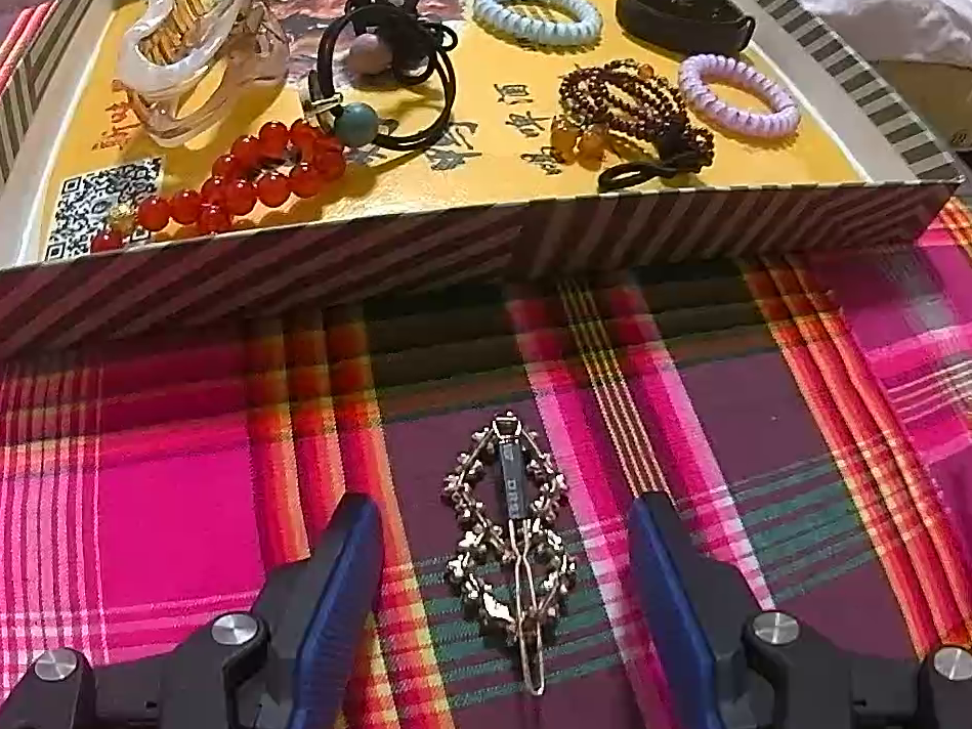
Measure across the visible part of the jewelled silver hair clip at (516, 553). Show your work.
Actual span ≈ 2.5 cm
Edge pixels: (453, 556), (570, 552)
Span in pixels = √((570 − 453)² + (556 − 552)²) = 117 px
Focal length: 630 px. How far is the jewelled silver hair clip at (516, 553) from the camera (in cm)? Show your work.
Depth = focal length × actual span ÷ span in pixels = 630 × 2.5 ÷ 117 = 13.5 cm
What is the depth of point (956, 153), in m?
0.812
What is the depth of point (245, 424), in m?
0.135
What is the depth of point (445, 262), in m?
0.148
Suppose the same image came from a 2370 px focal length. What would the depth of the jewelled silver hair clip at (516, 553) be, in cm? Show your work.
Depth = focal length × actual span ÷ span in pixels = 2370 × 2.5 ÷ 117 = 50.6 cm
